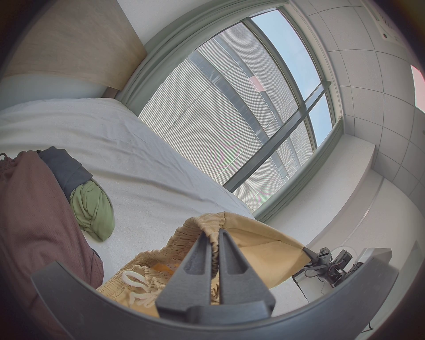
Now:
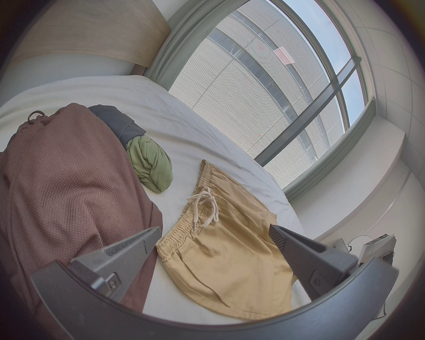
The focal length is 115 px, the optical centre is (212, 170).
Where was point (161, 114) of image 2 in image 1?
[120, 147]
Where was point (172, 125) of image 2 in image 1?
[128, 160]
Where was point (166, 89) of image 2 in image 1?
[135, 114]
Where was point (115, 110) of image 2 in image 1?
[65, 155]
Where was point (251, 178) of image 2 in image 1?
[214, 210]
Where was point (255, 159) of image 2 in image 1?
[225, 184]
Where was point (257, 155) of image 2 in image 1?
[226, 181]
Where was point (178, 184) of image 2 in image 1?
[122, 231]
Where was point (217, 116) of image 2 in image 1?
[186, 143]
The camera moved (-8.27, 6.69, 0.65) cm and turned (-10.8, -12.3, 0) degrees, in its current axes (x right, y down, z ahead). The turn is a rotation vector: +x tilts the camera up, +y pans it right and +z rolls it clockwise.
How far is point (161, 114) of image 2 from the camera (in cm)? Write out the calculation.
In image 1: (120, 147)
Lens distortion: too large to triangulate
Depth ≈ 45.3 cm
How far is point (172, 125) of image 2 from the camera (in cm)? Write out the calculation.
In image 1: (128, 160)
Lens distortion: too large to triangulate
Depth ≈ 44.4 cm
